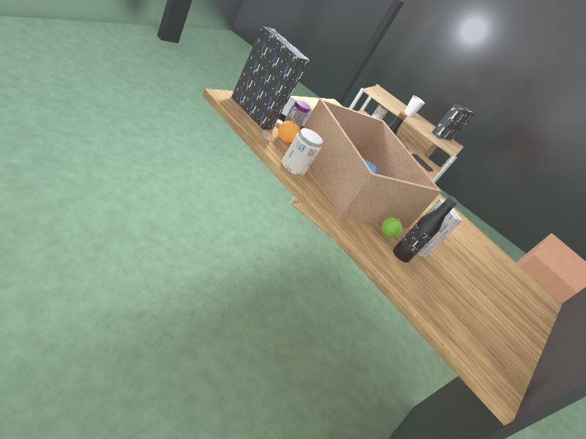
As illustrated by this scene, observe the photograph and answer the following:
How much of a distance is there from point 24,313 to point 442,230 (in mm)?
1476

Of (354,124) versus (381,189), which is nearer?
(381,189)

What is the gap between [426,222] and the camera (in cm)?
111.3

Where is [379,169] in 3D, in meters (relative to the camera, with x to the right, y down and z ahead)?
(0.319, -0.185, 1.485)

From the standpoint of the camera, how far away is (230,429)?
1.517m

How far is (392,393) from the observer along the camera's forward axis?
2.023 m

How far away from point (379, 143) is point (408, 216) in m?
0.340

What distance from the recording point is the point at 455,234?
4.937 ft

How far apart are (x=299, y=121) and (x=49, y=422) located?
1.264 m

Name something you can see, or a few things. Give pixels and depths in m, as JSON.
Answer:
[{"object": "box", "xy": [269, 77], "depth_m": 1.312}, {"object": "jar", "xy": [298, 113], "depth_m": 1.375}, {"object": "bottle", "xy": [423, 231], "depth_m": 1.120}]

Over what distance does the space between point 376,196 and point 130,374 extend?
110.3 centimetres

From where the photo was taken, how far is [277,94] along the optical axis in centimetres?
130.3

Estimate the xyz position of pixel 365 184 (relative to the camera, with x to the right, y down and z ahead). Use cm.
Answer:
(20.2, -9.8, 111.8)

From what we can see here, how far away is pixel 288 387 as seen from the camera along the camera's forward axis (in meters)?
1.767

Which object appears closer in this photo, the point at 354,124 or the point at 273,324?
the point at 354,124

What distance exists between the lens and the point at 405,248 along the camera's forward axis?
45.84 inches

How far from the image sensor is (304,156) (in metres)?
1.206

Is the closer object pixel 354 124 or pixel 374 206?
pixel 374 206
